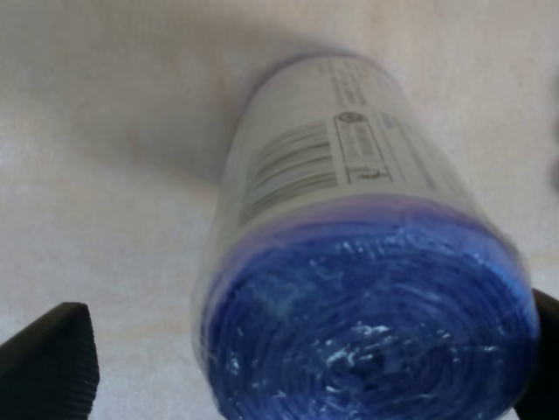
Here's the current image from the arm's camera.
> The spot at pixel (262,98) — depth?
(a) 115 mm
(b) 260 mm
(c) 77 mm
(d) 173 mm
d
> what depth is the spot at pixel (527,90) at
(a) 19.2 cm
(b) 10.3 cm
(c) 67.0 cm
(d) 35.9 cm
a
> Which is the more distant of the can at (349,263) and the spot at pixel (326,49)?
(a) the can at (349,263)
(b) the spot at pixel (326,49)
b
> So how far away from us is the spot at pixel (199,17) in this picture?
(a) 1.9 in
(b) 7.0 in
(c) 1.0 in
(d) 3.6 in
b
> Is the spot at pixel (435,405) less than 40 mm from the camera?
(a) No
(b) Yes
a
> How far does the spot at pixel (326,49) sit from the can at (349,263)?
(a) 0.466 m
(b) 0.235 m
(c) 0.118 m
c
